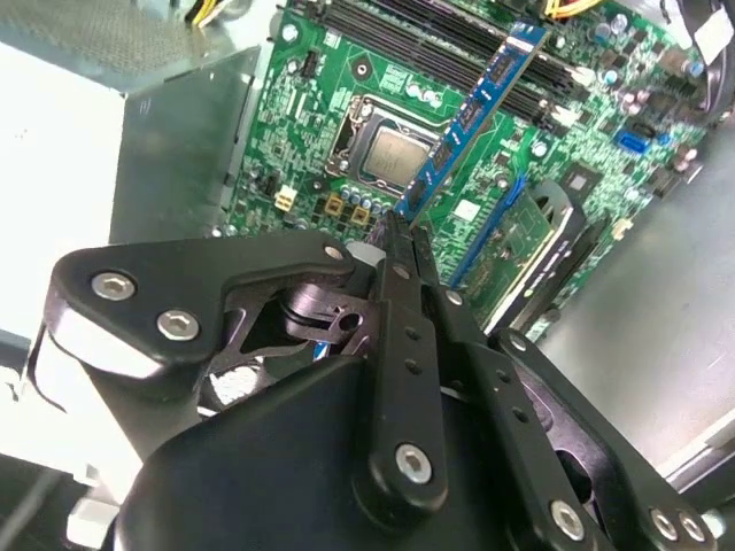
The distance of the spot at pixel x=219, y=436 from the motherboard @ x=329, y=115 is about 23.6 centimetres.
The distance from the camera to the spot at pixel x=219, y=436 is 6.3 centimetres.
As the crow flies, the spot at pixel x=147, y=118 to the spot at pixel x=495, y=196 is 20.6 centimetres.
Checking the motherboard @ x=329, y=115 against the spot at pixel x=147, y=118, the one with less depth is the spot at pixel x=147, y=118.
The estimated depth of the spot at pixel x=495, y=196 from the camera is 28.7 centimetres.
The offset in depth of the spot at pixel x=307, y=57 relative to the spot at pixel x=713, y=100 is 5.0 centimetres.
Measured from the camera, the spot at pixel x=213, y=507 is 5.4 centimetres away.
From the viewpoint of this photo, the spot at pixel x=621, y=504 is 8.6 centimetres away.
